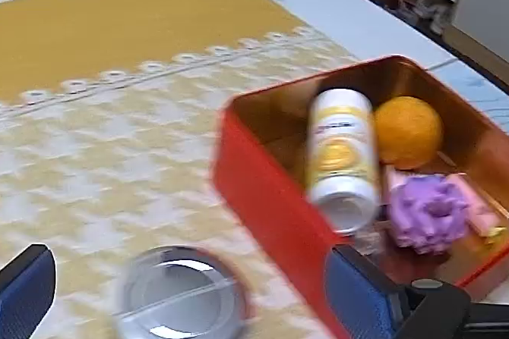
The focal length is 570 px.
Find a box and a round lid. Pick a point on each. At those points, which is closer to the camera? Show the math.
Box: pixel (266, 158), depth ~ 32.1 cm
Round lid: pixel (181, 306), depth ~ 28.2 cm
Comparison: 28.2 < 32.1
Closer: round lid
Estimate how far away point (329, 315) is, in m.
0.300
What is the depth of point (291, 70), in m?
0.513
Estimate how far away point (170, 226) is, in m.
0.356
